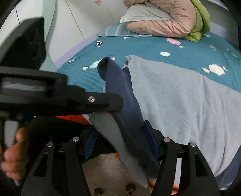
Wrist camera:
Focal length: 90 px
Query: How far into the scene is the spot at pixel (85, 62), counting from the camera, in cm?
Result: Approximately 45.0 cm.
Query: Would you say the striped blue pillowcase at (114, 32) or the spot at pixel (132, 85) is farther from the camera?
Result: The striped blue pillowcase at (114, 32), by depth.
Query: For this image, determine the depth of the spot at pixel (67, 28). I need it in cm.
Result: The depth is 46.0 cm.
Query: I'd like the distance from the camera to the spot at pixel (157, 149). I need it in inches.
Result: Depth: 2.6 in.
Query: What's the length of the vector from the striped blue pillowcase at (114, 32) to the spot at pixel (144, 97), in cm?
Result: Approximately 68.5 cm.
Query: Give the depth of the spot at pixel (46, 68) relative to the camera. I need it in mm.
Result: About 461 mm from the camera.
